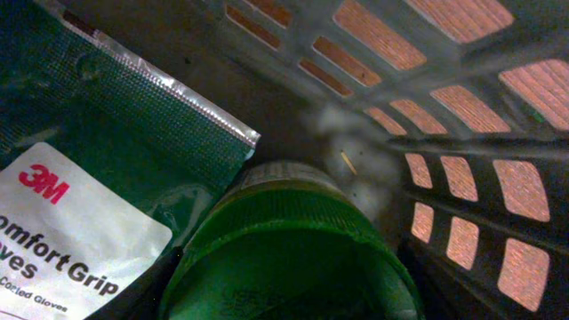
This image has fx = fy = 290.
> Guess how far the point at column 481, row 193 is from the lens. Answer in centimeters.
9 cm.
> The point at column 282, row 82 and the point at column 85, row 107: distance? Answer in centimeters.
8 cm.
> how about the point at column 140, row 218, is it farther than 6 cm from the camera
Yes.
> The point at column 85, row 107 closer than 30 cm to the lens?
Yes.
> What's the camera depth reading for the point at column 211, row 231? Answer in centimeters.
7 cm.
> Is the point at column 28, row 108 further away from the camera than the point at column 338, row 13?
Yes.
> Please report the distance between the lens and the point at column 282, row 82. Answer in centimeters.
13 cm.
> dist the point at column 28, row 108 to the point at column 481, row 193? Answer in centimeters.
17 cm.
